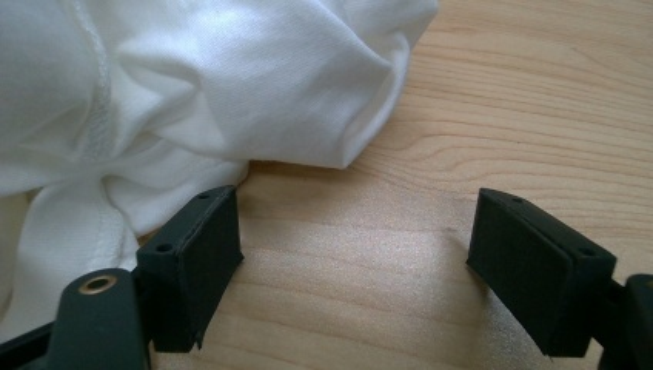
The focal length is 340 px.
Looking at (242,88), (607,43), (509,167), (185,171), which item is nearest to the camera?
(242,88)

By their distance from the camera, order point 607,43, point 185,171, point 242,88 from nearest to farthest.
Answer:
point 242,88
point 185,171
point 607,43

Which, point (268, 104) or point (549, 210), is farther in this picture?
point (549, 210)

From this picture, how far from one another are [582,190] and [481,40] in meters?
0.082

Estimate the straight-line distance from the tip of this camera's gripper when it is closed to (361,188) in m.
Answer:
0.007

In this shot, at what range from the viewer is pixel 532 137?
0.128m

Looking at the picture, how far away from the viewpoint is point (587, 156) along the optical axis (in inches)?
4.89

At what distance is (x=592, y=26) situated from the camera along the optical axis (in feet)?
0.532

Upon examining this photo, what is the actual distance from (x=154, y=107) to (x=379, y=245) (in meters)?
0.076

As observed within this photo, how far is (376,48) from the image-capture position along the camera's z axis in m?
0.091

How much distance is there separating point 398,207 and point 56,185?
0.321ft

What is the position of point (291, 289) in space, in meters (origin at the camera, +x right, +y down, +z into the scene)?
(-0.010, 0.031, 0.099)

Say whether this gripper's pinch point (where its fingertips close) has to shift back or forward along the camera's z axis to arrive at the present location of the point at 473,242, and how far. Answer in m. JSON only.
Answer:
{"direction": "back", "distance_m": 0.017}

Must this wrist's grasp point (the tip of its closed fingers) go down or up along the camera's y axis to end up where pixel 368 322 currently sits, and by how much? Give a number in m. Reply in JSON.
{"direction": "down", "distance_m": 0.033}

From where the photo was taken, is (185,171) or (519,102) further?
(519,102)

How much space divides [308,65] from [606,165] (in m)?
0.118

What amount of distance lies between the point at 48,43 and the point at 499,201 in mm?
98

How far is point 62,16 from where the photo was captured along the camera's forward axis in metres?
0.066

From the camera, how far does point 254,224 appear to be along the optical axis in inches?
4.31

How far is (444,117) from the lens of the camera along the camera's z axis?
0.133 m

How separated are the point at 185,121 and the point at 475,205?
0.094 meters

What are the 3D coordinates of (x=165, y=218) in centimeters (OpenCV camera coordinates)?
(-4.9, 1.0, 10.3)

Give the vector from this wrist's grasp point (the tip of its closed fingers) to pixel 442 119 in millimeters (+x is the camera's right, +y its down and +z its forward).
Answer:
(37, -32, 20)

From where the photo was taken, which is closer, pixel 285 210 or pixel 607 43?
pixel 285 210

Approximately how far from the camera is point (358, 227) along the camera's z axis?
10.9 centimetres

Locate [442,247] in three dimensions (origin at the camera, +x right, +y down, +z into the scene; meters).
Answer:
(0.037, 0.020, 0.106)

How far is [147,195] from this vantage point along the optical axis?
0.339 feet
